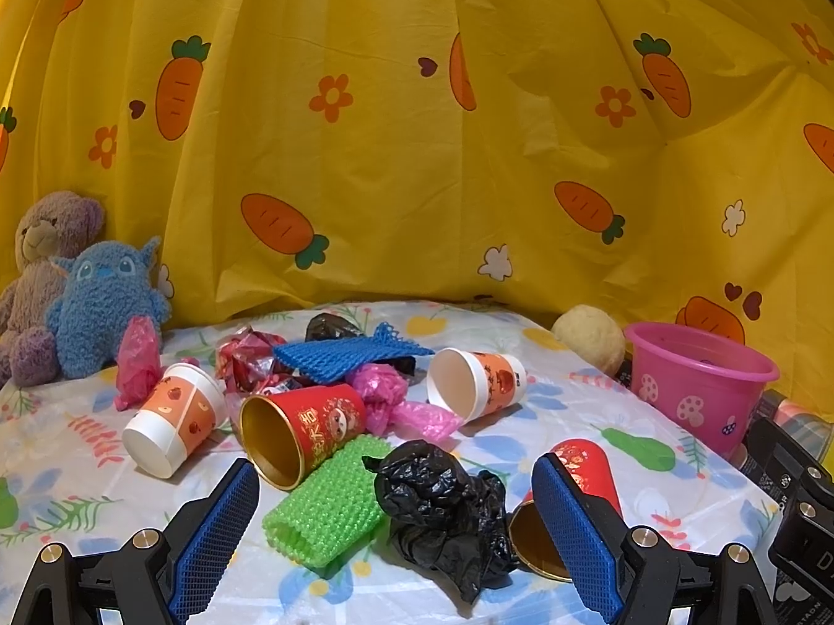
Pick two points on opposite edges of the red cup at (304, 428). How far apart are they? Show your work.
True size: about 5.8 cm
Endpoints: (276, 393), (327, 457)
Size in pixels = sqrt((327 - 276)^2 + (457 - 393)^2) = 82 px
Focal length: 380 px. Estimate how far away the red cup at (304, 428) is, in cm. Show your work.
Depth = focal length * true size / size in pixels = 380 * 5.8 / 82 = 26.9 cm
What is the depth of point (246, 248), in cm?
55.4
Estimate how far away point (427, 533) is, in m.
0.19
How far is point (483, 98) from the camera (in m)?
0.50
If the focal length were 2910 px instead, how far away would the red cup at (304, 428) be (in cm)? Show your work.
Depth = focal length * true size / size in pixels = 2910 * 5.8 / 82 = 205.8 cm
